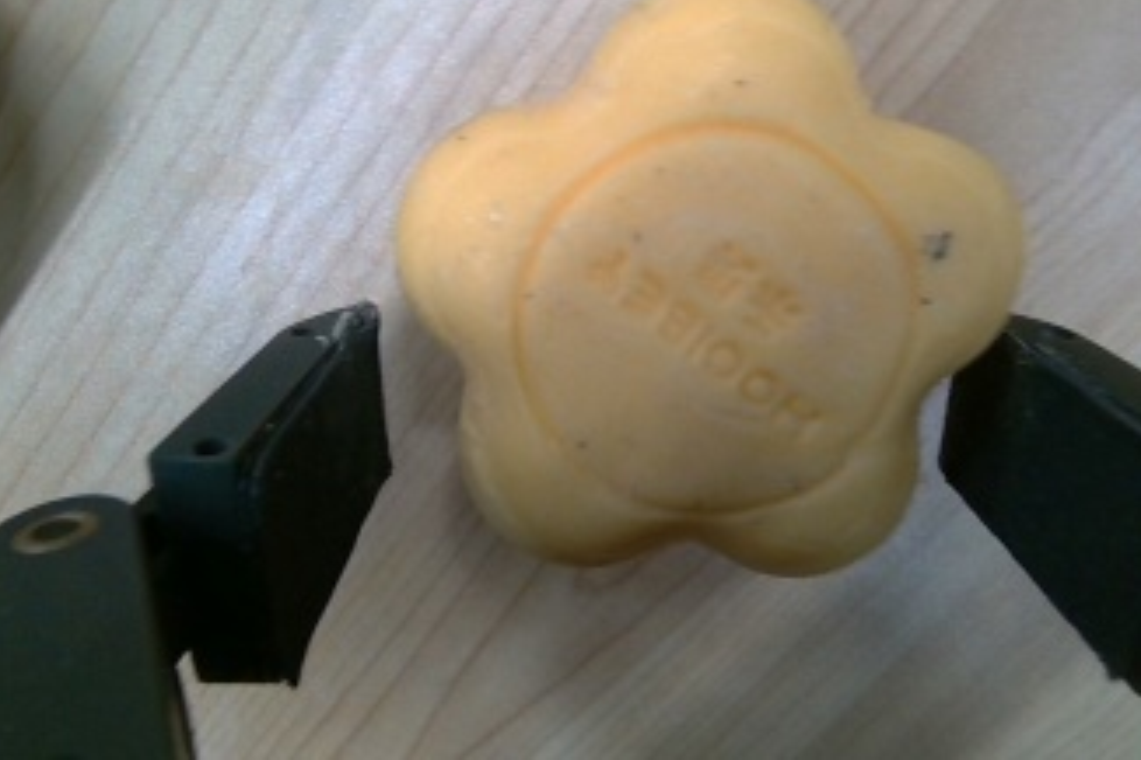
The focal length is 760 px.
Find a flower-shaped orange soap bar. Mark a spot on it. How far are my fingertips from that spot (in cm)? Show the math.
Where the fingertips would meet: at (656, 353), depth ≈ 11.2 cm
Flower-shaped orange soap bar: at (715, 257), depth ≈ 6.3 cm
Ahead = object depth - fingertip depth = 6.3 - 11.2 = -4.9 cm
Right of the fingertips ≈ 0.1 cm
Down from the fingertips ≈ -0.9 cm
Straight-line distance = sqrt(ahead^2 + right^2 + down^2) = sqrt((-4.9)^2 + 0.1^2 + (-0.9)^2) = 5.0 cm
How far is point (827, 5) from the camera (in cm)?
9.7
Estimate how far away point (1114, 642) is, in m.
0.07
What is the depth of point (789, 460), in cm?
7.6
